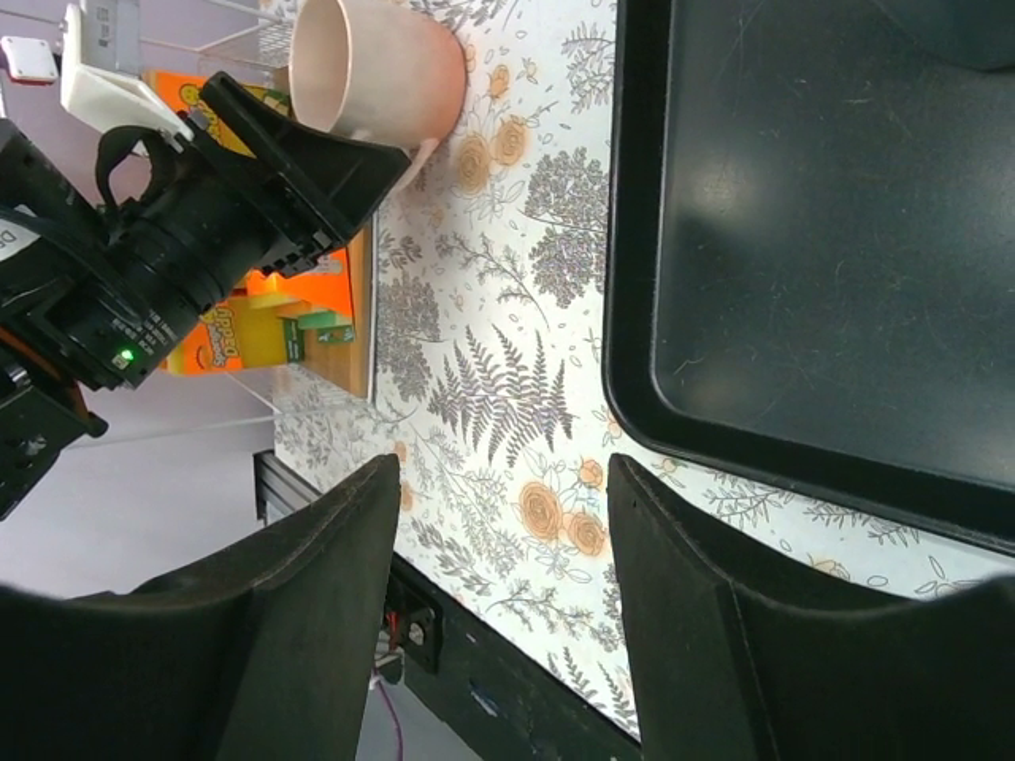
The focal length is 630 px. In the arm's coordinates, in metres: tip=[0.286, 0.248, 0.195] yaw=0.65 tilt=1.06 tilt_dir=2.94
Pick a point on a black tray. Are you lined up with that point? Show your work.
Black tray: pixel (812, 273)
Spot straight below the gripper: (826, 389)
Offset right in the picture ≈ -0.009 m
Offset up in the picture ≈ 0.048 m
Picture right, in the arm's axes = (cos(yaw), sin(yaw)) = (cos(0.65), sin(0.65)) = (0.796, 0.605)
Picture up, in the arm's axes = (-sin(yaw), cos(yaw)) = (-0.605, 0.796)
Move = offset right × picture right + offset up × picture up = -0.009 × (0.796, 0.605) + 0.048 × (-0.605, 0.796) = (-0.036, 0.033) m
Target = tip + move = (0.286, 0.248) + (-0.036, 0.033) = (0.250, 0.281) m
Length of the move = √((-0.036)² + 0.033²) = 0.049 m
Lined up (within 0.02 m)? 0.049 ≥ 0.02, so no
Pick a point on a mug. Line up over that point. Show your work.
Mug: pixel (375, 67)
Spot straight below the gripper: (826, 389)
Offset right in the picture ≈ -0.237 m
Offset up in the picture ≈ 0.170 m
Picture right, in the arm's axes = (cos(yaw), sin(yaw)) = (cos(0.65), sin(0.65)) = (0.796, 0.605)
Picture up, in the arm's axes = (-sin(yaw), cos(yaw)) = (-0.605, 0.796)
Move = offset right × picture right + offset up × picture up = -0.237 × (0.796, 0.605) + 0.170 × (-0.605, 0.796) = (-0.292, -0.008) m
Target = tip + move = (0.286, 0.248) + (-0.292, -0.008) = (-0.006, 0.240) m
Length of the move = √((-0.292)² + (-0.008)²) = 0.292 m
Lined up already (within 0.02 m)? 0.292 ≥ 0.02, so no
